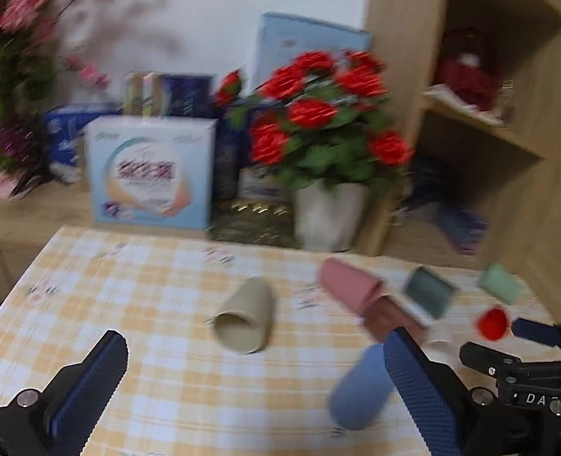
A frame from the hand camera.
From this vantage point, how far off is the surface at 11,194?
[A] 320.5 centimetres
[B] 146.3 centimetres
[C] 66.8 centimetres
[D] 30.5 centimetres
[C]
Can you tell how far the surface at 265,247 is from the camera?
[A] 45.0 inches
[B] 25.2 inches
[B]
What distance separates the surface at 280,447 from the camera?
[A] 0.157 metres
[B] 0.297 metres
[B]
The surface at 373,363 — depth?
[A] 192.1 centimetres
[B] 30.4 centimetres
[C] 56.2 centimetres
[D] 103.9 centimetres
[B]
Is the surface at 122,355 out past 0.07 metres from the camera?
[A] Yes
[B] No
[A]
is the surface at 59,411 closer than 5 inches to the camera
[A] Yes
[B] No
[A]
